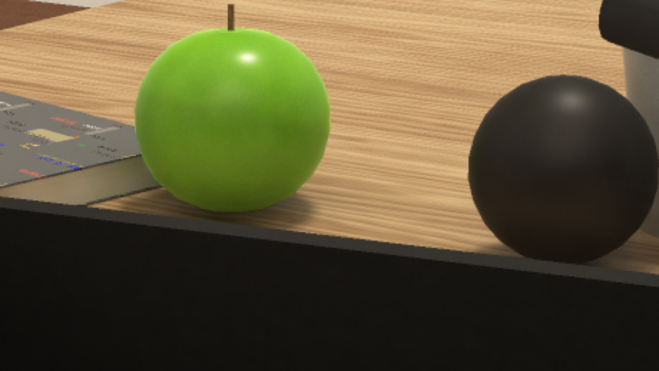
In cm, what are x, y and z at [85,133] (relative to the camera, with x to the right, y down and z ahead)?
(-10.2, -2.1, 82.4)

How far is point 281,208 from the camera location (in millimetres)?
774

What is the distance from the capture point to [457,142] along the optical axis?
2.868 ft

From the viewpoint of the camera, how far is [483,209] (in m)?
0.69

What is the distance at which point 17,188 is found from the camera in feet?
2.47

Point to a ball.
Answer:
(563,169)

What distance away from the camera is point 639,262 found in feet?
2.31

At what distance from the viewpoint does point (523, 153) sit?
26.41 inches

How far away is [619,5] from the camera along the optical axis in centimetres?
54.4

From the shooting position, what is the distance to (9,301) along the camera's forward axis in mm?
510

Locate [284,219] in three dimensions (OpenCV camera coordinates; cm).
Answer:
(-1.7, 1.3, 75.9)
